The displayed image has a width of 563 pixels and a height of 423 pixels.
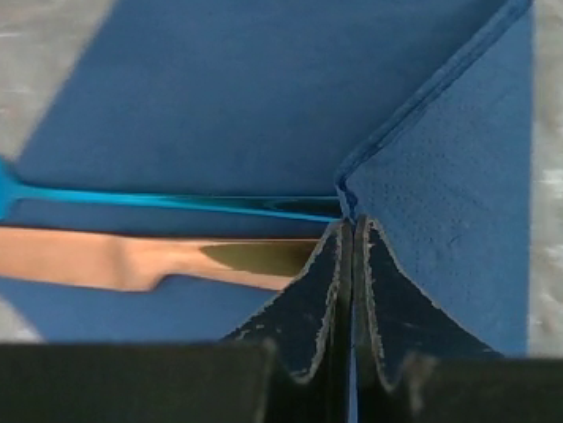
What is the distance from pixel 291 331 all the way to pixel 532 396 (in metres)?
0.06

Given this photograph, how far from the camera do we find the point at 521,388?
0.105ft

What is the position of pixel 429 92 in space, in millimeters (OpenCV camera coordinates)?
(40, -32, 163)

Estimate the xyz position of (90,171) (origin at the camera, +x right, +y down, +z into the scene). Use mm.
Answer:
(-63, -14, 215)

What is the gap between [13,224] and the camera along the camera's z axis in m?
0.23

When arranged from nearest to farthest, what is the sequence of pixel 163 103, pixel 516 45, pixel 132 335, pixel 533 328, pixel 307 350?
pixel 307 350
pixel 516 45
pixel 533 328
pixel 163 103
pixel 132 335

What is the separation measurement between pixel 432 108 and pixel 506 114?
0.065 ft

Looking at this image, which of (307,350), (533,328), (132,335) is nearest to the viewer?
(307,350)

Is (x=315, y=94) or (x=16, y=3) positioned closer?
(x=315, y=94)

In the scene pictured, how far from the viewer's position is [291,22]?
6.95 inches

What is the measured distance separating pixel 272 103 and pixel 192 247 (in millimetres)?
54

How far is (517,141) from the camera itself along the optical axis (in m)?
0.16

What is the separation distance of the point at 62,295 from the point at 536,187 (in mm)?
165

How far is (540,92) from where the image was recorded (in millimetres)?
159

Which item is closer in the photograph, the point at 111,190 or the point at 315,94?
the point at 315,94

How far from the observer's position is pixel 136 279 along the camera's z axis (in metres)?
0.22

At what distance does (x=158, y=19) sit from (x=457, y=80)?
0.306 ft

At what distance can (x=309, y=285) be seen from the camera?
0.338ft

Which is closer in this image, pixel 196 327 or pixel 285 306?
pixel 285 306

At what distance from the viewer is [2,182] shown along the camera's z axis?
0.746 ft

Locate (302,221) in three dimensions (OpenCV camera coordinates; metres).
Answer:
(0.007, 0.003, 0.192)

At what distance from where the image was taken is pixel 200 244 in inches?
8.00

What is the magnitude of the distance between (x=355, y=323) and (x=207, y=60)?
122 millimetres
